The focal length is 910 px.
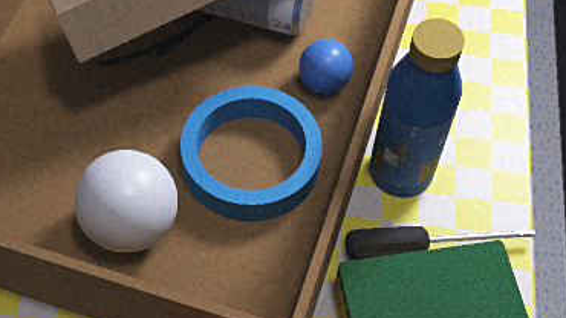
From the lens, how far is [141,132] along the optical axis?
25.74 inches

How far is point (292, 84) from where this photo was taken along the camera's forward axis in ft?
2.235

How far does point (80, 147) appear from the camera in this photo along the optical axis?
2.116ft

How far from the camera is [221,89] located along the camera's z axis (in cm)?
67.7

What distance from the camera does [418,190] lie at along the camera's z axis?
63.1cm

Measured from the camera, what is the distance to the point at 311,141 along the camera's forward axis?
62.6 centimetres

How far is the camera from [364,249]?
59.5 cm

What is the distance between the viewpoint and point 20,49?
2.264 feet
